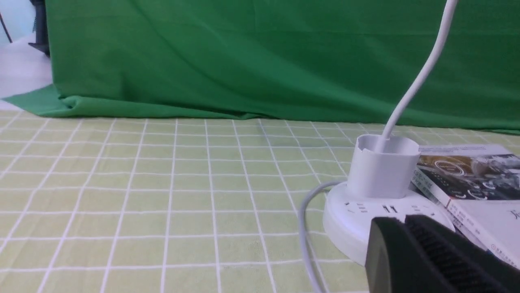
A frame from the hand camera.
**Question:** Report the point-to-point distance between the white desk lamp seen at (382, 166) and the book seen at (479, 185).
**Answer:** The distance is about 16.4 centimeters.

